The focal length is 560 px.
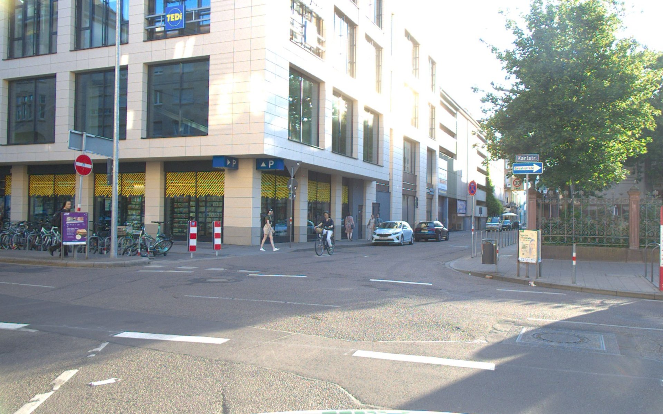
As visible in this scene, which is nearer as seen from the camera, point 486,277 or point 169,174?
point 486,277

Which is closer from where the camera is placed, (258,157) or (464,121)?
(258,157)

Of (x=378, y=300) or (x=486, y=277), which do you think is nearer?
(x=378, y=300)

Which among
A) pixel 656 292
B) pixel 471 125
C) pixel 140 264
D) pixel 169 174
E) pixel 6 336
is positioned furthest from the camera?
pixel 471 125

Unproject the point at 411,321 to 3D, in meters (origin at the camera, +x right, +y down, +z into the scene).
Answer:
(1.11, 1.67, 8.30)

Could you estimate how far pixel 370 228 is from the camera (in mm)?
36997

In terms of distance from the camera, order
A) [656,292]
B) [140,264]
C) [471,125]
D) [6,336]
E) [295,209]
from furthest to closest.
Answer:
[471,125], [295,209], [140,264], [656,292], [6,336]

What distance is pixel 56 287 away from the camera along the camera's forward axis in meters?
12.7

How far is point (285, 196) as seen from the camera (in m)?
28.7

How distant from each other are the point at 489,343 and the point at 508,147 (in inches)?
628

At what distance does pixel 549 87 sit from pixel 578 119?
1698 mm

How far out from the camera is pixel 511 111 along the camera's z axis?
76.1 ft

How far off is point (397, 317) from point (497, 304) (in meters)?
2.86

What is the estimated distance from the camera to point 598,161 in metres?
21.3

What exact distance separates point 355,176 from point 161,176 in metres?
11.4

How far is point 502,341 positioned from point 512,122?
1606cm

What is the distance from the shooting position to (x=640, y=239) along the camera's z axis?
1955 cm

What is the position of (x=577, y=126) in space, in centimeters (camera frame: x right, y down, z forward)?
(917, -283, 2129)

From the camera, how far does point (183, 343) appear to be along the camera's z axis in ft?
22.0

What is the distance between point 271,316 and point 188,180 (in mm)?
19770

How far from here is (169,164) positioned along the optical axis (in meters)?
27.2

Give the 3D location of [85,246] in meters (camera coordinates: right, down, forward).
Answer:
(-7.02, 1.15, 15.57)

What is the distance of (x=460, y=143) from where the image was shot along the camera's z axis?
71634mm
